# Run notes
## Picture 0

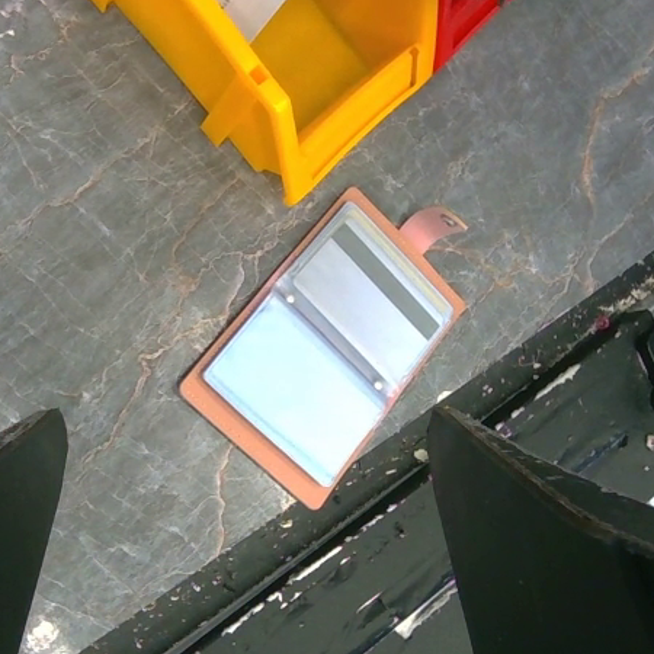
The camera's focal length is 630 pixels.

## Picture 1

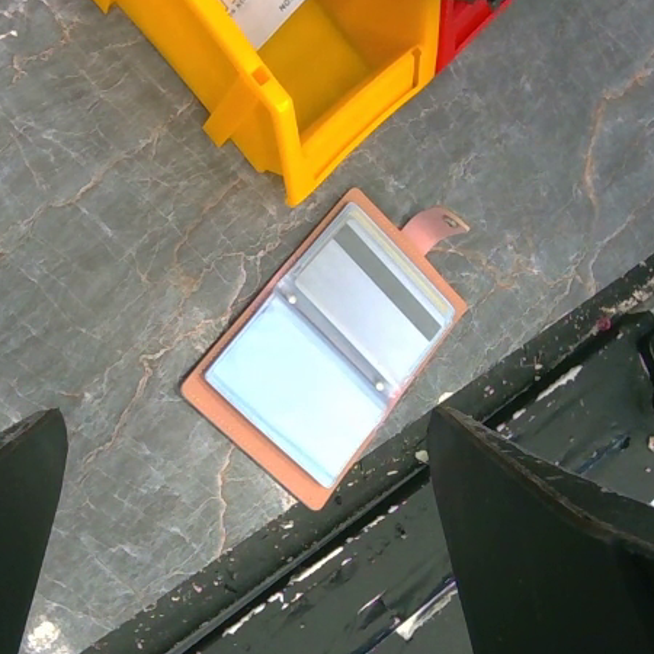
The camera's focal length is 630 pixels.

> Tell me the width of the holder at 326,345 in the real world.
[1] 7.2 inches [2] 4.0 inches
2
